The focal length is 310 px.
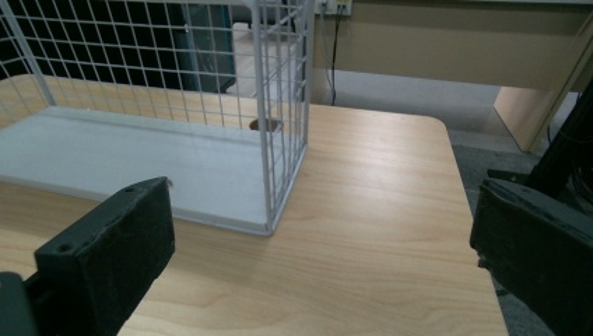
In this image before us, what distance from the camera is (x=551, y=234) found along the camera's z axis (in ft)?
0.211

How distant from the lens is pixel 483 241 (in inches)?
3.22

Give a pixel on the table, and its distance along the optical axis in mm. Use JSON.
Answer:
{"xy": [378, 182], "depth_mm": 332}

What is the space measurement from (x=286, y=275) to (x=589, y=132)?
1.383m

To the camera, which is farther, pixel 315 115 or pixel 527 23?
pixel 527 23

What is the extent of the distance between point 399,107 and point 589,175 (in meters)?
1.063

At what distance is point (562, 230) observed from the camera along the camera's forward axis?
0.062m

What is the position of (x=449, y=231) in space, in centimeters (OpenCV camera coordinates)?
(14.0, 5.8, 27.6)

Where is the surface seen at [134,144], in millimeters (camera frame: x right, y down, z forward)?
(-192, -27, 362)

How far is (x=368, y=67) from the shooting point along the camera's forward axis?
5.050ft

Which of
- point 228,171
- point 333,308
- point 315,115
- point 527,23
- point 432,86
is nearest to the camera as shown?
point 333,308

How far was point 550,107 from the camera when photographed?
1450 millimetres

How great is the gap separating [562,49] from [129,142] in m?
1.712

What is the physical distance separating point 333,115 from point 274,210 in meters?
0.233

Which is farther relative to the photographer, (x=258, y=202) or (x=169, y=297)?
(x=258, y=202)

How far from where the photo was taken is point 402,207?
301mm

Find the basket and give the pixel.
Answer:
(280, 140)

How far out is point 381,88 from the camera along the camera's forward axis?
2.280 m

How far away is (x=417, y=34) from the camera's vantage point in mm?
1395
